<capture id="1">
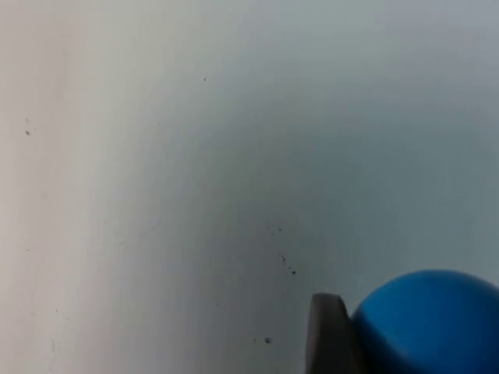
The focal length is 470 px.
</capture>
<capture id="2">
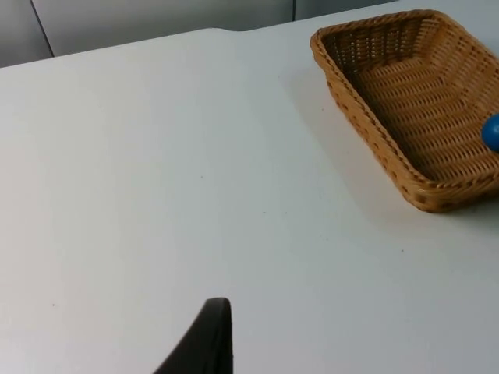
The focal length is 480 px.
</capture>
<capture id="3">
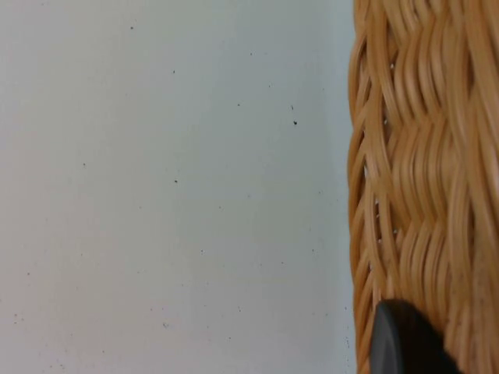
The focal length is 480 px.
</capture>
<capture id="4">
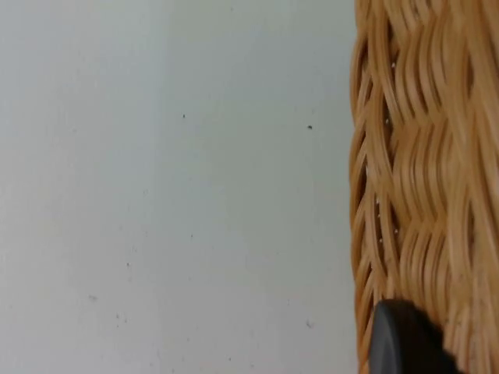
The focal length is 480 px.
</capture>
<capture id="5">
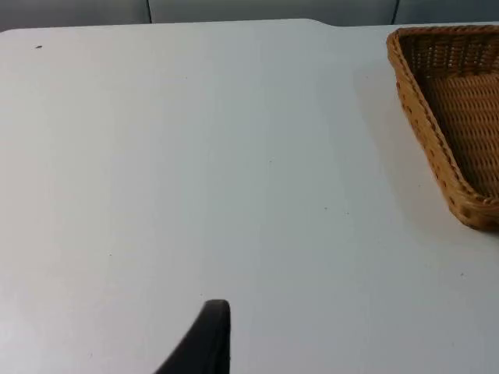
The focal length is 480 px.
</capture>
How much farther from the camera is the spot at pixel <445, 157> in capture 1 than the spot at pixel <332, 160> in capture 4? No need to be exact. 5 inches
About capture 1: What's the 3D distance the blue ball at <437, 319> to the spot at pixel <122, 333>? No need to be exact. roughly 10 inches
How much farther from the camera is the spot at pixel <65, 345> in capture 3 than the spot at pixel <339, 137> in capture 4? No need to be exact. 2 inches
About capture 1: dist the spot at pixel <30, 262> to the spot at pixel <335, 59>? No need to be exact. roughly 10 inches
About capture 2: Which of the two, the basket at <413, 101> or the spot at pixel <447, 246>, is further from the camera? the basket at <413, 101>
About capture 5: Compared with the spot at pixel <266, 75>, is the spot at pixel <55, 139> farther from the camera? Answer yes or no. no
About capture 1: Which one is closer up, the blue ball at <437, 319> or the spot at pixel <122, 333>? the blue ball at <437, 319>
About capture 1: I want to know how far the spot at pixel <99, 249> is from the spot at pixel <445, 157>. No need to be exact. roughly 10 inches
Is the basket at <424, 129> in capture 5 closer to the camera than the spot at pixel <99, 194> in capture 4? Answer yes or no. no
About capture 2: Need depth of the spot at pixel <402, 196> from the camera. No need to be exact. roughly 20 inches
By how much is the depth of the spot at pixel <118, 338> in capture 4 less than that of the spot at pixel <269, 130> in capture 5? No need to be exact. 16 inches
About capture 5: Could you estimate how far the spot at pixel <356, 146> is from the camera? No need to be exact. roughly 22 inches
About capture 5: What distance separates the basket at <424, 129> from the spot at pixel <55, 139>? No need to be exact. roughly 17 inches
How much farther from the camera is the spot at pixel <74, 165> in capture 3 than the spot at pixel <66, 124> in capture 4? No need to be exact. 3 inches
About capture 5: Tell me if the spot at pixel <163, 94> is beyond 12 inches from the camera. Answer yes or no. yes
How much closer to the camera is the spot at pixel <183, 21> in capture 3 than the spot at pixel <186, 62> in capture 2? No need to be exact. 16 inches
